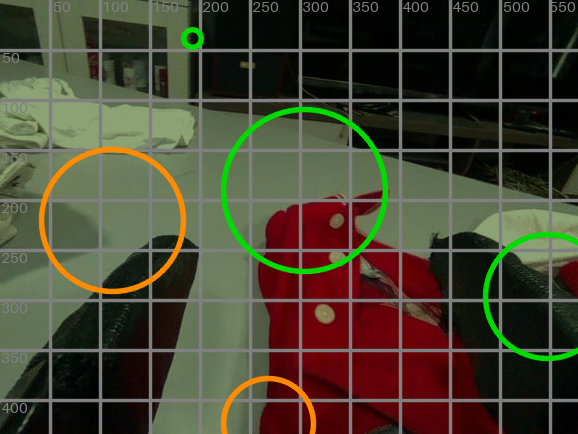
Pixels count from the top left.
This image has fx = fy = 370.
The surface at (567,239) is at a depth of 14.2 inches.
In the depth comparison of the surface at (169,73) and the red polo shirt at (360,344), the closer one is the red polo shirt at (360,344).
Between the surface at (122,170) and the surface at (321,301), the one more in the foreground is the surface at (321,301).
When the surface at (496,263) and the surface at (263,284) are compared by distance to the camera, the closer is the surface at (496,263).
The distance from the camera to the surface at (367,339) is 7.8 inches.
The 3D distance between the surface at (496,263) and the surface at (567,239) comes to 14.4 inches.
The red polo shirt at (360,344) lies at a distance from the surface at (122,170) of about 14.1 inches.
